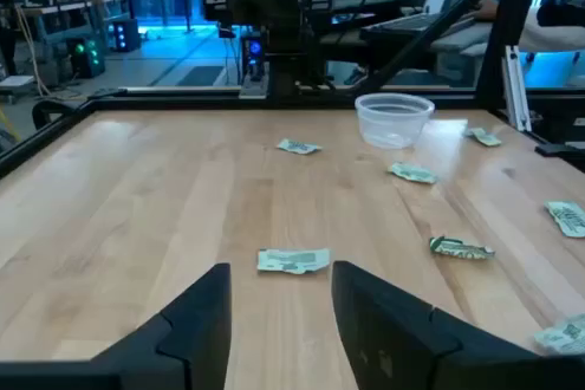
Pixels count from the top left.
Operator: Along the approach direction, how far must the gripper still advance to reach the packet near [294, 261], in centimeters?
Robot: Something like 19.5 cm.
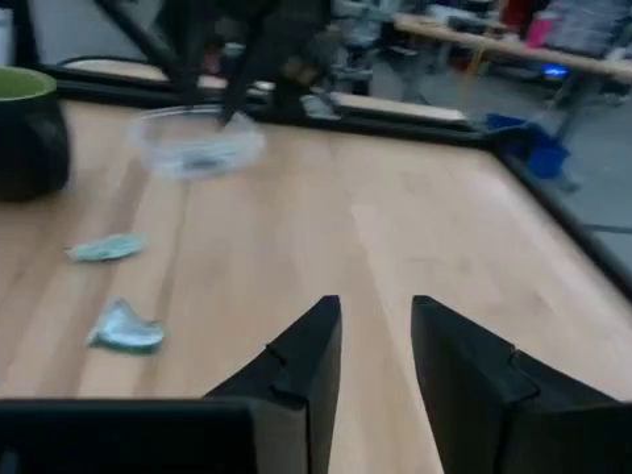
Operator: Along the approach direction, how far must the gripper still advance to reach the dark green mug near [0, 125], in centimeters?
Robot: Something like 27.4 cm.
